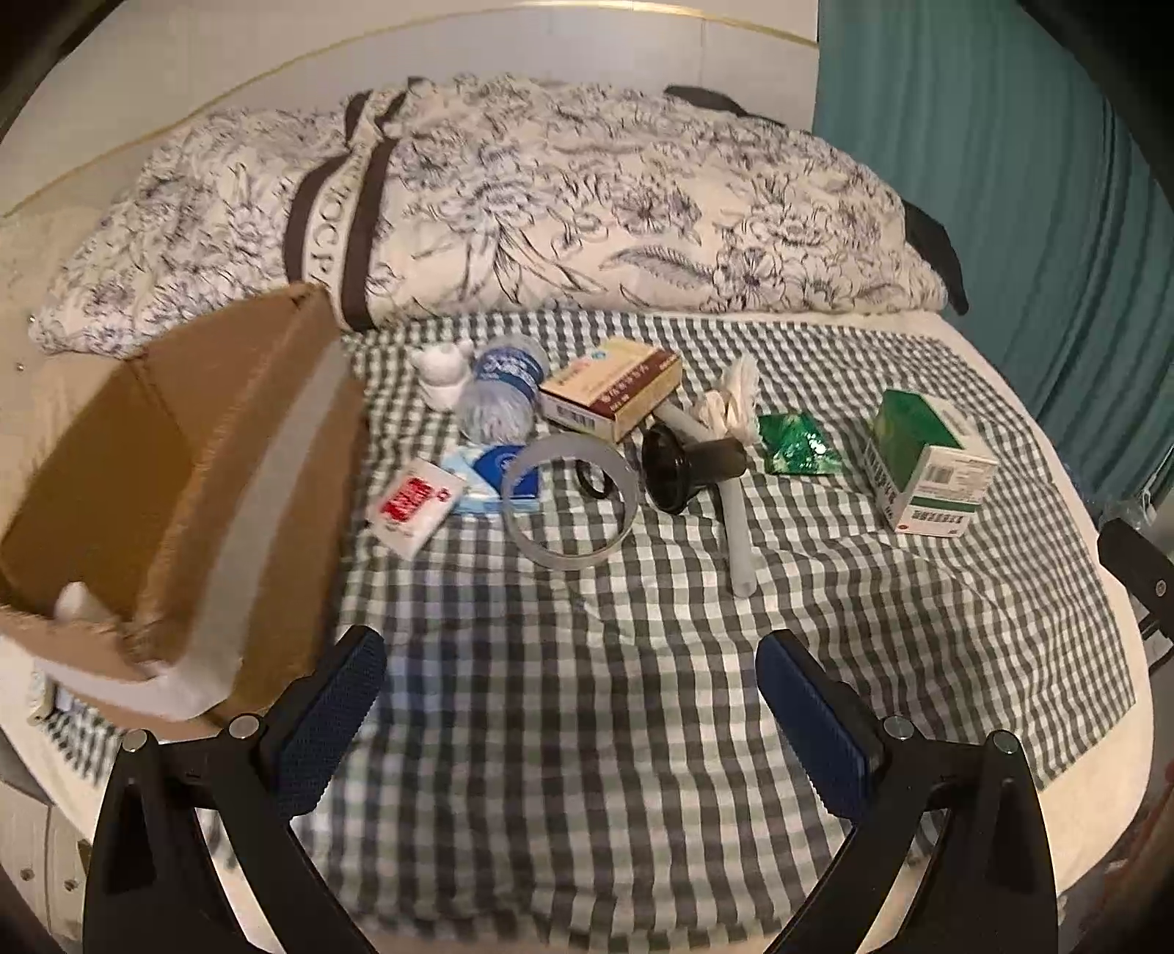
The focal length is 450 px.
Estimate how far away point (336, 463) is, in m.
0.26
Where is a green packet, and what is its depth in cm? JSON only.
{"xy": [797, 445], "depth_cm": 31.0}
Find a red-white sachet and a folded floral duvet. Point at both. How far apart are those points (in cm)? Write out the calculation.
Red-white sachet: pixel (412, 507), depth ≈ 27.9 cm
Folded floral duvet: pixel (514, 206), depth ≈ 42.4 cm
Gap in the image plane ≈ 33.6 cm
Depth gap = 42.4 − 27.9 = 14.5 cm
Distance = √(gap in the image plane² + depth gap²) = √(33.6² + 14.5²) = 36.6 cm
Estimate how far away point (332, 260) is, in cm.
40.8
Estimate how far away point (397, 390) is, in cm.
39.4
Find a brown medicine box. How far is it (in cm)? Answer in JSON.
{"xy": [613, 386], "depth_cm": 32.9}
